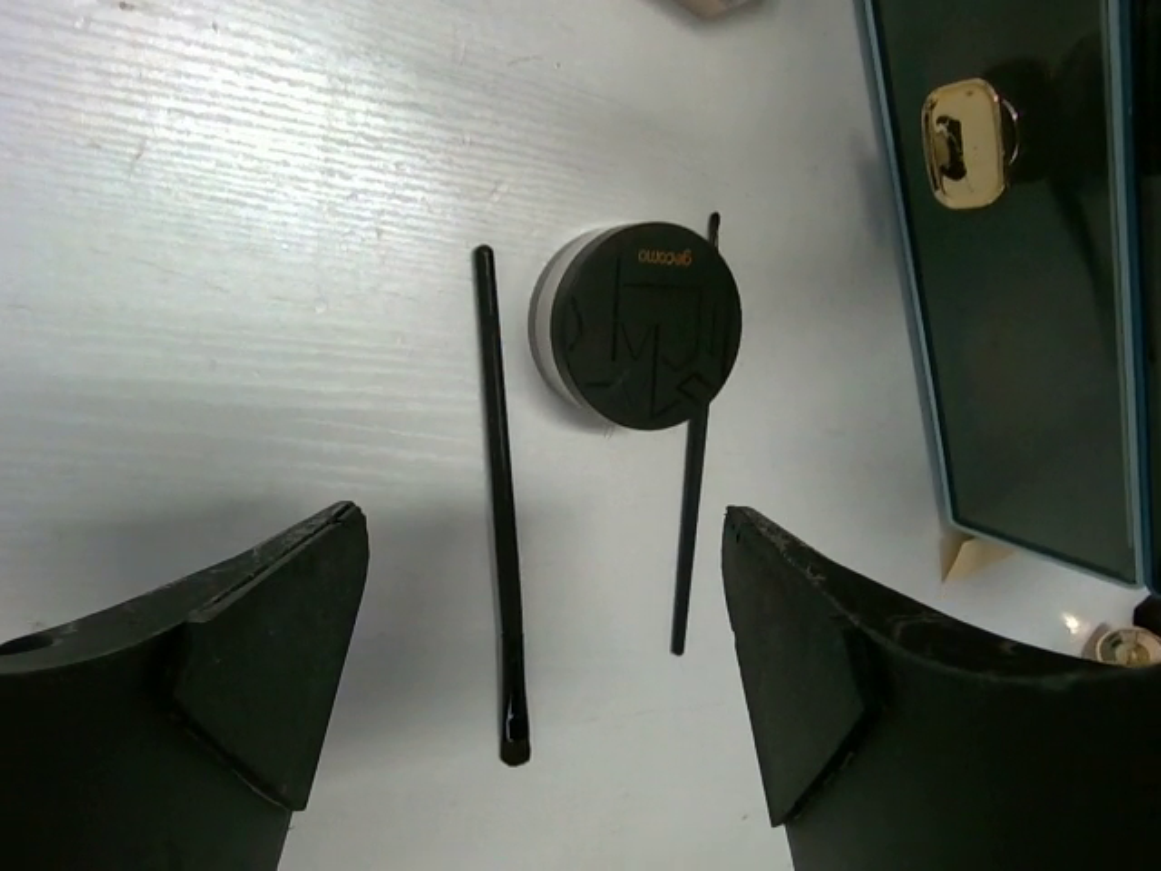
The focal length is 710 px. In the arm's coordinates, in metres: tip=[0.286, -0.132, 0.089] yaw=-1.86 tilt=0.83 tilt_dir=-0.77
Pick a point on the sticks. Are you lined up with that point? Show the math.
Sticks: pixel (496, 508)
Going straight down, the gripper lands at: (436, 456)
Offset right in the image: about 0.018 m
Offset up in the image: about -0.018 m
Image right, in the arm's axes = (cos(yaw), sin(yaw)) = (cos(-1.86), sin(-1.86)) = (-0.285, -0.958)
Image up, in the arm's axes = (-sin(yaw), cos(yaw)) = (0.958, -0.285)
Move = offset right * image right + offset up * image up = 0.018 * (-0.285, -0.958) + (-0.018) * (0.958, -0.285) = (-0.022, -0.012) m
Goal = tip + move = (0.286, -0.132) + (-0.022, -0.012) = (0.264, -0.144) m
Distance to move = sqrt((-0.022)^2 + (-0.012)^2) = 0.025 m
Lined up (within 0.02 m)? 0.025 >= 0.02, so no
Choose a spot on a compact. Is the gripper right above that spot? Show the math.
Compact: pixel (635, 327)
Going straight down, the gripper lands at: (436, 456)
Offset right in the image: about 0.053 m
Offset up in the image: about 0.040 m
Image right, in the arm's axes = (cos(yaw), sin(yaw)) = (cos(-1.86), sin(-1.86)) = (-0.285, -0.958)
Image up, in the arm's axes = (-sin(yaw), cos(yaw)) = (0.958, -0.285)
Move = offset right * image right + offset up * image up = 0.053 * (-0.285, -0.958) + 0.040 * (0.958, -0.285) = (0.023, -0.062) m
Goal = tip + move = (0.286, -0.132) + (0.023, -0.062) = (0.309, -0.194) m
Distance to move = sqrt(0.023^2 + (-0.062)^2) = 0.066 m
Lined up (within 0.02 m)? 0.066 >= 0.02, so no
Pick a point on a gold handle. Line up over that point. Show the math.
Gold handle: pixel (967, 127)
Going straight down, the gripper lands at: (436, 456)
Offset right in the image: about 0.157 m
Offset up in the image: about 0.101 m
Image right, in the arm's axes = (cos(yaw), sin(yaw)) = (cos(-1.86), sin(-1.86)) = (-0.285, -0.958)
Image up, in the arm's axes = (-sin(yaw), cos(yaw)) = (0.958, -0.285)
Move = offset right * image right + offset up * image up = 0.157 * (-0.285, -0.958) + 0.101 * (0.958, -0.285) = (0.052, -0.179) m
Goal = tip + move = (0.286, -0.132) + (0.052, -0.179) = (0.338, -0.311) m
Distance to move = sqrt(0.052^2 + (-0.179)^2) = 0.186 m
Already lined up (within 0.02 m)? 0.186 >= 0.02, so no
